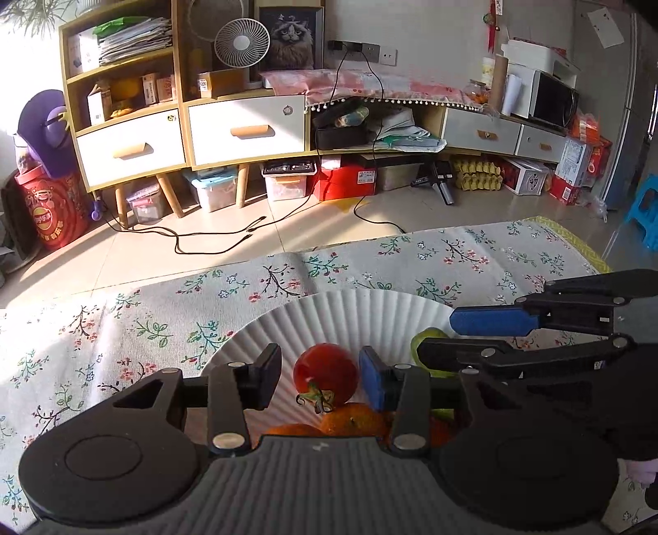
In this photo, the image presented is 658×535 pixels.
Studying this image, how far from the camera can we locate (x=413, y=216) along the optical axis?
3.297 ft

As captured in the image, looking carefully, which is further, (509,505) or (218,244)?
(218,244)

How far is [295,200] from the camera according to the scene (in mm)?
1057

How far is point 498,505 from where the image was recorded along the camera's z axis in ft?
0.12

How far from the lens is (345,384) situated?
151 mm

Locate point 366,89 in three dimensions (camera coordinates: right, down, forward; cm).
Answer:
(14.9, -61.6, 83.5)

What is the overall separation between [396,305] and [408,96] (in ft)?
3.19

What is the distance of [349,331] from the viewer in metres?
0.20

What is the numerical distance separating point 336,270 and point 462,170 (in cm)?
114.4

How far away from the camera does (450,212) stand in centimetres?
104.9

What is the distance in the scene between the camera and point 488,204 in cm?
112.5

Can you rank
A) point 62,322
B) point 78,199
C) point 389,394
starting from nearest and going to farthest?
1. point 389,394
2. point 62,322
3. point 78,199

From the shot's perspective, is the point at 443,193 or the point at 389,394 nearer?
the point at 389,394

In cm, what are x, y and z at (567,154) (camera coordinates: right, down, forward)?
(135.7, -69.4, 115.5)

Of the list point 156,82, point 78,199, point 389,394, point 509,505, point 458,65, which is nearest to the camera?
point 509,505

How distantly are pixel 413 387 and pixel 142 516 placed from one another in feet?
0.26

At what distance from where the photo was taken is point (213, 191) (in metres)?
0.96

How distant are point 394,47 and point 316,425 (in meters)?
1.35

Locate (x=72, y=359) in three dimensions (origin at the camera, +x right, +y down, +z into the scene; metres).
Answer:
(-0.207, 0.065, 0.188)

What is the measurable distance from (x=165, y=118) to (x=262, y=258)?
0.74m

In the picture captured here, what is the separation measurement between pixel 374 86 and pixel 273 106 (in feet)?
1.11

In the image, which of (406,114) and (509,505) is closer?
(509,505)

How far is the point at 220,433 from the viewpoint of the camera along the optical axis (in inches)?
2.45
